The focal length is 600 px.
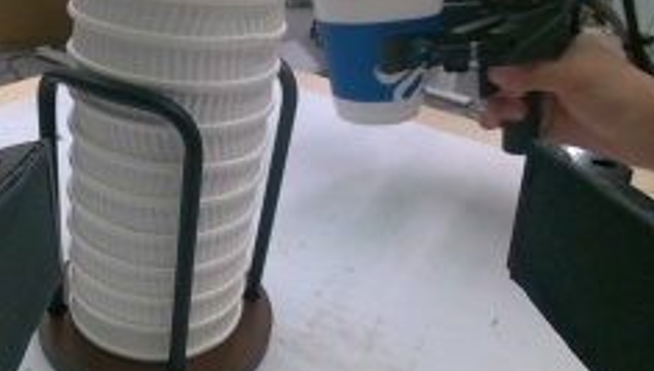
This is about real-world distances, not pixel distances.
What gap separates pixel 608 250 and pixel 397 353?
0.223 meters

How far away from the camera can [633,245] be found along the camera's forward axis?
81mm

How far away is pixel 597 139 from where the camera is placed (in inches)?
16.72

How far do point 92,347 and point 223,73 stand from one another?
130 mm

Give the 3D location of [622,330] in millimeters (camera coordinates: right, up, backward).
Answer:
(37, -18, -83)

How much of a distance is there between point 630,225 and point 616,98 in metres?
0.355

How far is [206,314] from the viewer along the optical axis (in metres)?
0.241

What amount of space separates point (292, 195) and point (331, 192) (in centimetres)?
3.0

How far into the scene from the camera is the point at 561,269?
9.5 cm

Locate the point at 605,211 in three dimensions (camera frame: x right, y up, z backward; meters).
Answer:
(0.037, -0.003, -0.087)

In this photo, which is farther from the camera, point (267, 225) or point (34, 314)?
point (267, 225)

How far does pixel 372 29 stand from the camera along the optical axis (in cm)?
39.9

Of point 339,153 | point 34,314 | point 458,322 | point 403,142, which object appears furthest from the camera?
point 403,142

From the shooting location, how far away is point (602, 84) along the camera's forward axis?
40.2cm

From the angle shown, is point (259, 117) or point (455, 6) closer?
point (259, 117)

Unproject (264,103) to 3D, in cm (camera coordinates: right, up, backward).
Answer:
(-2.3, 3.0, -21.7)

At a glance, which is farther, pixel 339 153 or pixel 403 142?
pixel 403 142

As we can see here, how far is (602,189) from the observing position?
8.8cm

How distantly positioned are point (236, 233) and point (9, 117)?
29.8 centimetres

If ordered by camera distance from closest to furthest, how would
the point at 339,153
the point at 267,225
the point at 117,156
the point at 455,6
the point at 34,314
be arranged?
1. the point at 34,314
2. the point at 117,156
3. the point at 267,225
4. the point at 455,6
5. the point at 339,153

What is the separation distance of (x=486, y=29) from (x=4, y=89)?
38.8 cm

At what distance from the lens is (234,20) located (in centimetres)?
18.6

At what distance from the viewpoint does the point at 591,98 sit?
406 millimetres
